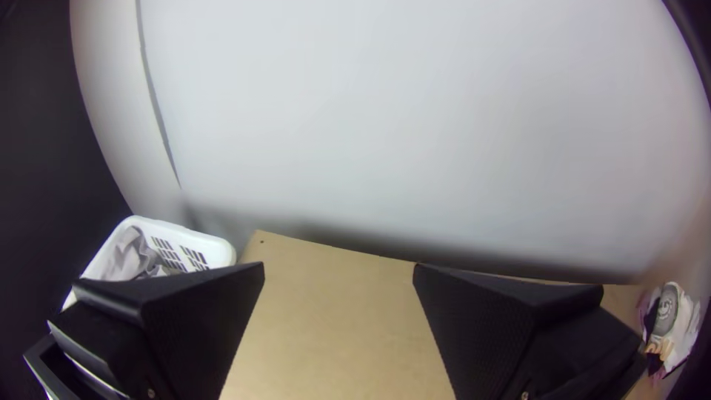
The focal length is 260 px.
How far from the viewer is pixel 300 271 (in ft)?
1.387

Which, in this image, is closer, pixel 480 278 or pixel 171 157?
pixel 480 278

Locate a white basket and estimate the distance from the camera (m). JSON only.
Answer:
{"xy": [211, 247], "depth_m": 0.433}

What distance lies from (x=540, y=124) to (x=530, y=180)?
115 millimetres

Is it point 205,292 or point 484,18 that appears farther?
point 484,18

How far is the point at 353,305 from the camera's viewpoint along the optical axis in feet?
1.239

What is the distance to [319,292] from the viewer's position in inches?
15.46

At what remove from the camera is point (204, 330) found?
0.060m

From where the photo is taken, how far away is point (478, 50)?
0.922ft

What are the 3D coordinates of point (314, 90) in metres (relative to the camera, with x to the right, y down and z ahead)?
(-0.039, -0.194, 0.400)

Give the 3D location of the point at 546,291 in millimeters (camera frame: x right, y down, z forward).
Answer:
(54, 22, 47)

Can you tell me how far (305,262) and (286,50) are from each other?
0.366 m

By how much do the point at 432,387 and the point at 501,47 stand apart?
0.498 m

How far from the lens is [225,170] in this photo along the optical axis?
58.3 cm

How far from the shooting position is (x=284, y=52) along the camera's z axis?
0.365m

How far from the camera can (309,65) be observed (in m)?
0.373

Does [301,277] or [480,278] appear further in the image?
[301,277]

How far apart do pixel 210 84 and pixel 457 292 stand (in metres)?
0.546
